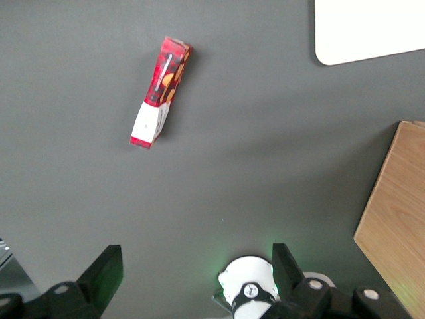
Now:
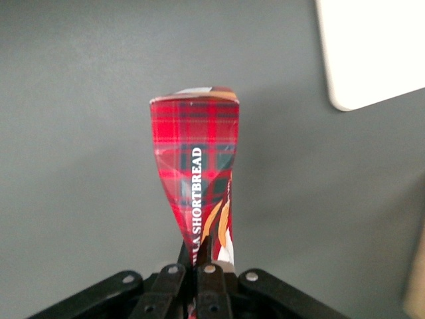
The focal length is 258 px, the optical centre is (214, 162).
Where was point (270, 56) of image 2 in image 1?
[272, 8]
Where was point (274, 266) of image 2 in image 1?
[253, 182]
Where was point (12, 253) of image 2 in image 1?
[66, 135]
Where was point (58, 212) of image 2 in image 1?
[100, 109]
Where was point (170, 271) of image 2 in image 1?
on the gripper
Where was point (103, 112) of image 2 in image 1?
[141, 36]
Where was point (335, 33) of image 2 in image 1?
out of view
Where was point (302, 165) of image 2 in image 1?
[286, 103]
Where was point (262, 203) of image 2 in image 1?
[251, 128]
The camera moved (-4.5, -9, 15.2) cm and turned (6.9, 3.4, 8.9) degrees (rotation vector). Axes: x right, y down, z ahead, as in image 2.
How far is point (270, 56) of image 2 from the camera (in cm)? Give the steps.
Match in image 1: (272, 8)
Lens distortion: small
Without the rotation = (272, 8) rotated by (-6.9, -3.4, -8.9) degrees = (233, 43)
Disparity in x = 233 - 270 = -37 px
Pixels from centre = 233 - 214 = 19 px
Depth = (focal length × move right - pixels from centre × move ahead) / disparity = (258 × (-4.5) - 19 × 15.2) / (-37) = (-1161 - 288.8) / (-37) = -1449.8 / (-37) = 39.2 cm
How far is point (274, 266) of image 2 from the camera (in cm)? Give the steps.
Match in image 1: (253, 182)
Lens distortion: small
Without the rotation = (253, 182) rotated by (-6.9, -3.4, -8.9) degrees = (243, 208)
Disparity in y = 208 - 266 = -58 px
Pixels from centre = 208 - 162 = 46 px
Depth = (focal length × move down - pixels from centre × move ahead) / disparity = (258 × (-9) - 46 × 15.2) / (-58) = (-2322 - 699.2) / (-58) = -3021.2 / (-58) = 52.1 cm
